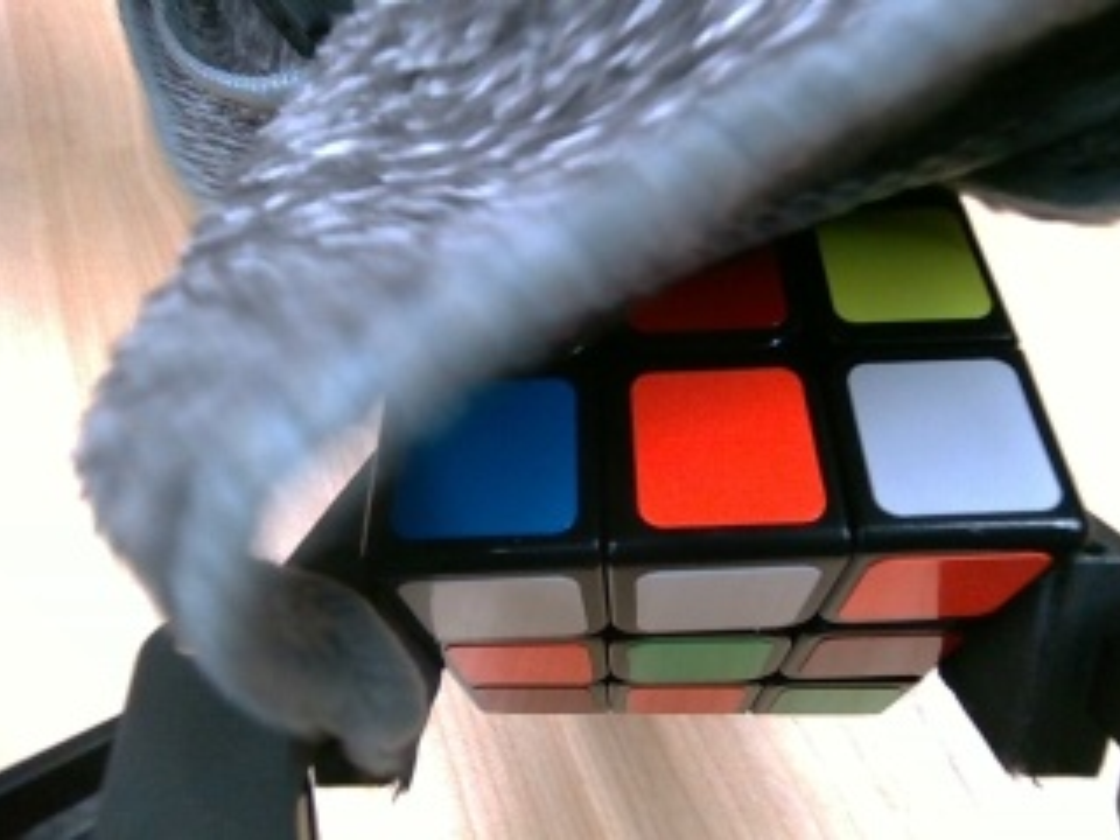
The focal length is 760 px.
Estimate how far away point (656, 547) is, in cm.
6.3
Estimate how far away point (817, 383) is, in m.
0.069
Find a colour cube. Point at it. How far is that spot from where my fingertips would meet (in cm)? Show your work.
Where the fingertips would meet: at (674, 478), depth: about 11.2 cm
Colour cube: at (733, 456), depth: about 6.6 cm
Ahead = object depth - fingertip depth = 6.6 - 11.2 = -4.6 cm
Right of the fingertips: about 0.1 cm
Down from the fingertips: about -0.5 cm
Total distance = sqrt(ahead^2 + right^2 + down^2) = sqrt((-4.6)^2 + 0.1^2 + (-0.5)^2) = 4.6 cm
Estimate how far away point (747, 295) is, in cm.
7.4
